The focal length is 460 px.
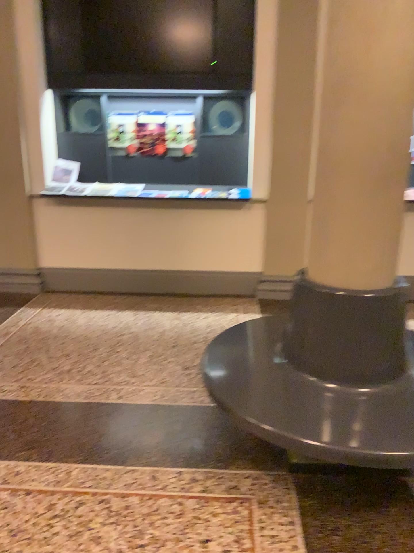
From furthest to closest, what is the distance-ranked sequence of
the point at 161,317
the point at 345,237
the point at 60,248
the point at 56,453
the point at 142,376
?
the point at 60,248 > the point at 161,317 > the point at 142,376 > the point at 56,453 > the point at 345,237

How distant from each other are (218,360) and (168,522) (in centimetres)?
73

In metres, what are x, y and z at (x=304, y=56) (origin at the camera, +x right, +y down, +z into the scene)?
(0.86, -1.87, 4.01)

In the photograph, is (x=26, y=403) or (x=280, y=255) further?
(x=280, y=255)

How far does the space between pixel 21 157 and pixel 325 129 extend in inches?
134

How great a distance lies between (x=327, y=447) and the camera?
5.36 ft

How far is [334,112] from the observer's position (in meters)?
1.83

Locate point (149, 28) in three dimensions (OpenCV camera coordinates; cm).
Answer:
(-53, -225, 426)

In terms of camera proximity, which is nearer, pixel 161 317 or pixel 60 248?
pixel 161 317

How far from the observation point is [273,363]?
86.3 inches

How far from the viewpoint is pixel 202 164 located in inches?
185

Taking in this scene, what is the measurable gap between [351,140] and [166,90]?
301cm

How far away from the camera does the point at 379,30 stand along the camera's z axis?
5.63 ft

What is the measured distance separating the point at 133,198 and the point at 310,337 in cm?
292

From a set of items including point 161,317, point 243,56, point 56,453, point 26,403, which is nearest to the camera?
point 56,453

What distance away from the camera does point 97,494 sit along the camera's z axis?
6.41ft

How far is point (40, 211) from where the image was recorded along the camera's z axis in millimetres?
4523

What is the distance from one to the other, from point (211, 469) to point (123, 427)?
557mm

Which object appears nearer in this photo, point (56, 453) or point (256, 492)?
point (256, 492)

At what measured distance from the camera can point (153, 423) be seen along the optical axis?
2.45 metres

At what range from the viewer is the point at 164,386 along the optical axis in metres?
2.85

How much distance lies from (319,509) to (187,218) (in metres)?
3.10

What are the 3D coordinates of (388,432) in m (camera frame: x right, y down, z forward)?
(0.68, 0.60, 1.70)
